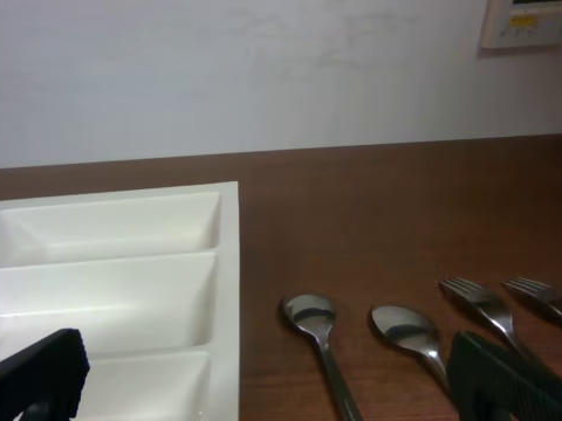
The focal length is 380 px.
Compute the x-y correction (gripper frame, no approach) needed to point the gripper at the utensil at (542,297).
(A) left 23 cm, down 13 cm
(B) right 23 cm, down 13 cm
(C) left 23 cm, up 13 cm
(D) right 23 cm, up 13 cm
B
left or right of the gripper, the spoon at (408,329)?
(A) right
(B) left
A
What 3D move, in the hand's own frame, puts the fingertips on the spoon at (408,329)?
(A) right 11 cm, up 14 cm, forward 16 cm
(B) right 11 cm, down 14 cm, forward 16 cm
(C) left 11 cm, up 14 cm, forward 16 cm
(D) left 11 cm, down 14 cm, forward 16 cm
B
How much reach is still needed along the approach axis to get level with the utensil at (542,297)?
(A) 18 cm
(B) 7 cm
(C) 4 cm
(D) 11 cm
A
